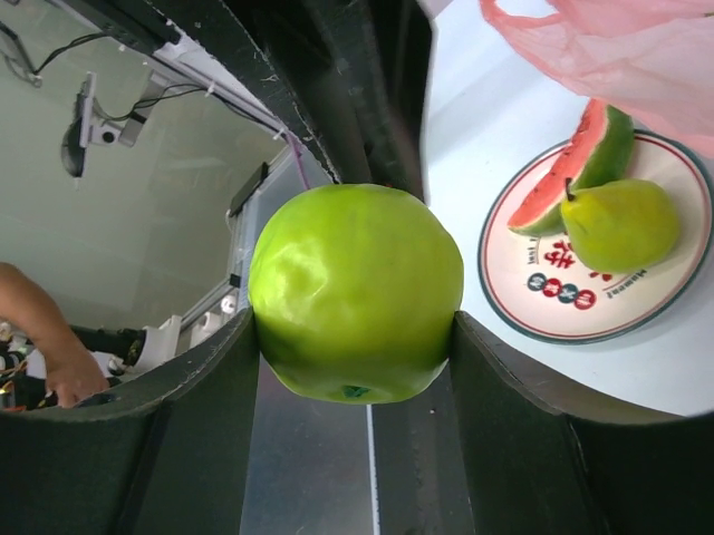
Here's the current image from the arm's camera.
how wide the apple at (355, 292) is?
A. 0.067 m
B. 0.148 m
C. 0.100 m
A. 0.067 m
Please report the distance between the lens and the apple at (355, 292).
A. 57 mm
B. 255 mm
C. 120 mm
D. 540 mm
C. 120 mm
